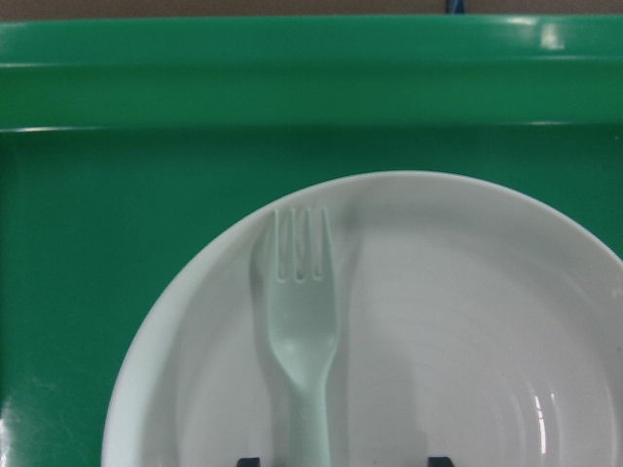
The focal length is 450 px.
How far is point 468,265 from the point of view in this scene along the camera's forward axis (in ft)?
0.499

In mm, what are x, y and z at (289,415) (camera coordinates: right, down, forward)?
(-7, 60, 151)

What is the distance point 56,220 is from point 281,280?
8.4 cm

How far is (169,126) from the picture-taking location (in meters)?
0.159

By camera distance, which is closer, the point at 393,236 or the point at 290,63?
the point at 290,63

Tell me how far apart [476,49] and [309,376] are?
0.113 metres

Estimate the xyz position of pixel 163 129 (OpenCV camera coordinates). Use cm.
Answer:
(-5.2, -3.7, 16.0)

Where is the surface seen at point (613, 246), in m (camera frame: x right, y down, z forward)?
(0.108, 0.004, 0.161)

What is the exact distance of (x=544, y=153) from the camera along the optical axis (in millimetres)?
161

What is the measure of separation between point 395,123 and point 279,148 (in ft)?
0.138

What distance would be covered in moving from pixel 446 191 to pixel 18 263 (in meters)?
0.149

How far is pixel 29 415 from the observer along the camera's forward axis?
0.159m

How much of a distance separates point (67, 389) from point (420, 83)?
0.520 feet

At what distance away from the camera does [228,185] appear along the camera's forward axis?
16.0 centimetres

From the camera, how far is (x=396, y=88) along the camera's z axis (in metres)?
0.142

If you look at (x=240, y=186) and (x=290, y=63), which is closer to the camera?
(x=290, y=63)

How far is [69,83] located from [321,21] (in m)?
0.078

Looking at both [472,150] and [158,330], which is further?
[472,150]

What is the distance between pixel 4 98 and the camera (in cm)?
14.2

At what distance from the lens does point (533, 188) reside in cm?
16.1

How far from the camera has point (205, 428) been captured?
15.1 cm
